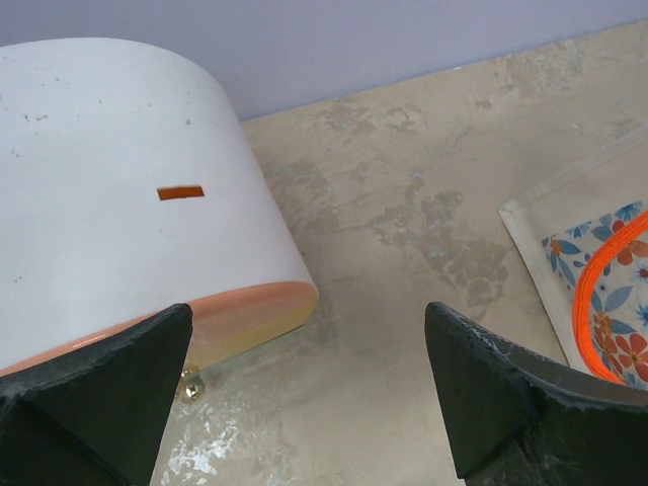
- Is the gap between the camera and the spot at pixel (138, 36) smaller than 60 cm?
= Yes
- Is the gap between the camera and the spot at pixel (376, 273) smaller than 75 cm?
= Yes
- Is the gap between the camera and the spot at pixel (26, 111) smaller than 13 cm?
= No
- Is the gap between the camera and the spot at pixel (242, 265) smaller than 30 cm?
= Yes
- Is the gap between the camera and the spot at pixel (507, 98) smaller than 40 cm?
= No
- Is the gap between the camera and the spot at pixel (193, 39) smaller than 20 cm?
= No
